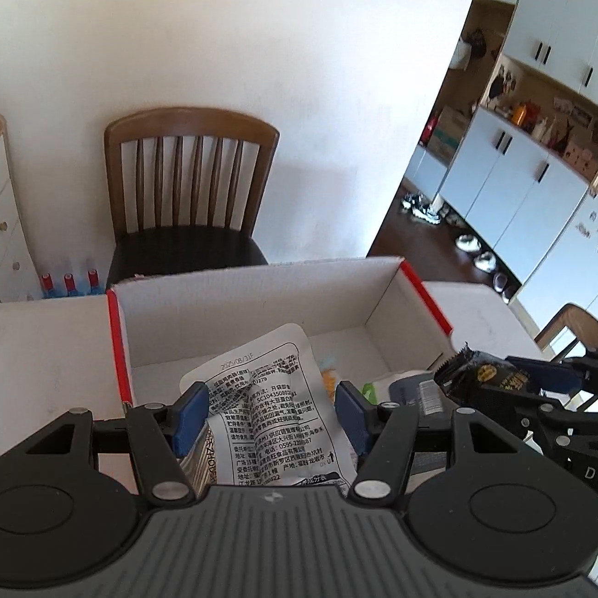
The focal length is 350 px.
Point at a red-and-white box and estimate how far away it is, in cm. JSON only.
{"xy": [372, 293], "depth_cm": 36.1}
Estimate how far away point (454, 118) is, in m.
2.015
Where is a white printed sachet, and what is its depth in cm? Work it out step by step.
Pixel: (276, 395)
Edge pixels: (212, 439), (326, 399)
Size in the image = sqrt((326 - 212)^2 + (439 - 399)^2) = 121 px
Actual size ≈ 5.5 cm
Depth = focal length * actual size / size in the image = 350 * 5.5 / 121 = 15.9 cm
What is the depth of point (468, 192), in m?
2.063
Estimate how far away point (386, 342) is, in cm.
37.6
